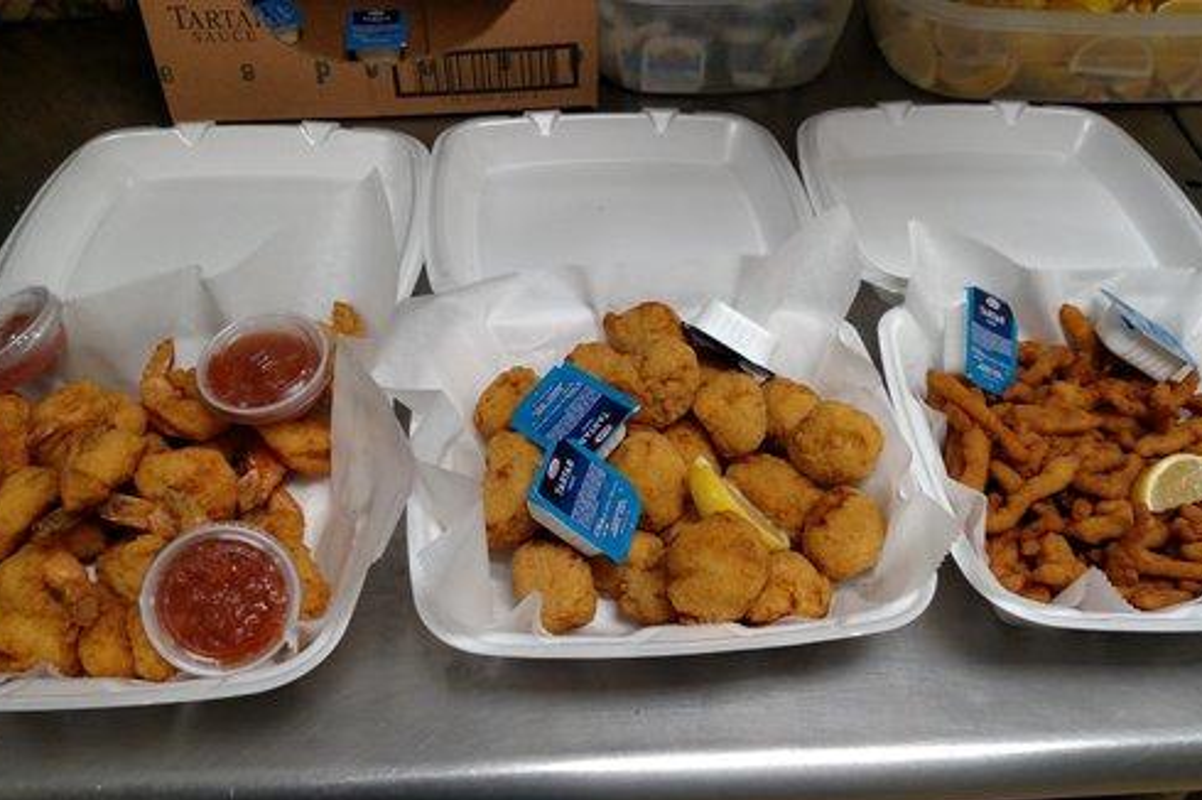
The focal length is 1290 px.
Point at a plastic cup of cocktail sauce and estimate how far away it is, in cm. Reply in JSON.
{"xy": [222, 600], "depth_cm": 49.6}
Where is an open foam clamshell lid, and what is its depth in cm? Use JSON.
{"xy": [999, 187], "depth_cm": 73.5}
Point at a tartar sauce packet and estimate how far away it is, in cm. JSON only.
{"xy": [575, 411], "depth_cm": 55.1}
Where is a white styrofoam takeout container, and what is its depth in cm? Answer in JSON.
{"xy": [604, 229], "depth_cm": 69.8}
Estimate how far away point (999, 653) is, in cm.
53.2
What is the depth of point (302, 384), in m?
0.558
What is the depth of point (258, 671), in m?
0.482
